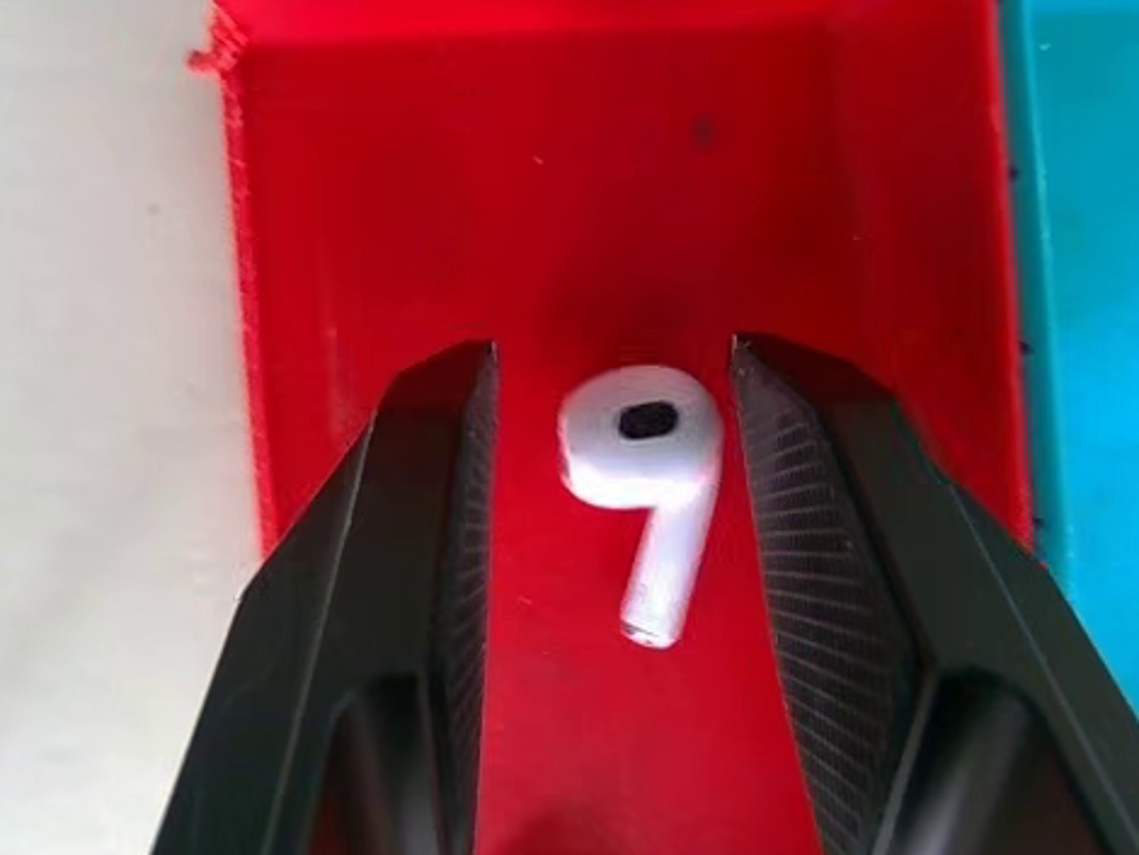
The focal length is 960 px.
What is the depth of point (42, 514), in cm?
12.1
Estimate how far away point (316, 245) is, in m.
0.115
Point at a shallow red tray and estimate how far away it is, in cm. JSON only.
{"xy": [449, 95], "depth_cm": 11.7}
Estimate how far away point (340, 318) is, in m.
0.115
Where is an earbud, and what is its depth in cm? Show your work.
Position in the image: (638, 425)
Endpoints: (640, 366), (640, 643)
Apparent size = 643 - 366 = 277 px
Physical size ~ 3.2 cm
Depth = focal length * physical size / apparent size = 960 * 3.2 / 277 = 11.1 cm
